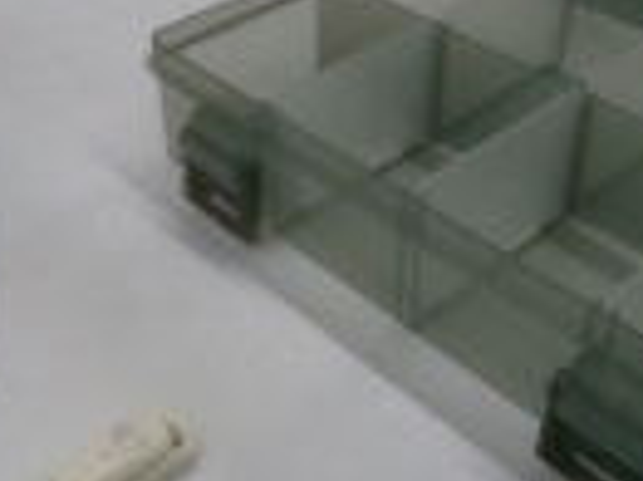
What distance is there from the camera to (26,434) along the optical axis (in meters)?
0.234

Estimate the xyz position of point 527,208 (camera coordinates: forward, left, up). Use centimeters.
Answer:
(27.1, -5.1, 0.9)

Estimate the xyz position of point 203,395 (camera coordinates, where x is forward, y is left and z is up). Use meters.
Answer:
(0.243, 0.027, -0.034)

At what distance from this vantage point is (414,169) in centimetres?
30.6

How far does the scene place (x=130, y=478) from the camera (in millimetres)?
218

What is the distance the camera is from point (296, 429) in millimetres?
237

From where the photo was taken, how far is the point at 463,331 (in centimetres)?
24.2

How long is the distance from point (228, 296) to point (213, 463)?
0.166 feet

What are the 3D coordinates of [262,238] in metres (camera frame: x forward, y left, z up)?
(0.281, 0.016, 0.001)

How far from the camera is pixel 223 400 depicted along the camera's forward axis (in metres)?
0.243

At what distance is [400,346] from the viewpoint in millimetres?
256

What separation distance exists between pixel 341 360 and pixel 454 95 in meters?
0.089

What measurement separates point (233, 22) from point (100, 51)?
76 mm

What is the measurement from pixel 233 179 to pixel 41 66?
0.388ft

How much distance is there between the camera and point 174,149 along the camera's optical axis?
0.997 feet

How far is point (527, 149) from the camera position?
25.6 centimetres
